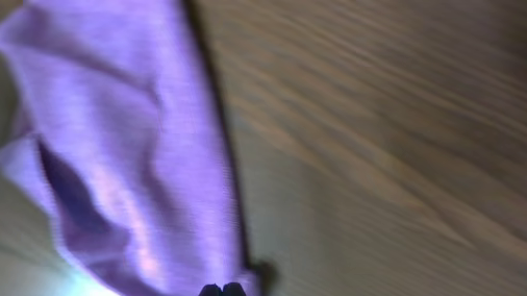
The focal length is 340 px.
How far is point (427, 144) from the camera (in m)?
0.237
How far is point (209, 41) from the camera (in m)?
0.261
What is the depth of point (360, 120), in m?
0.244
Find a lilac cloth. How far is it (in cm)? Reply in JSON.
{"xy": [113, 155], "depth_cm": 26.4}
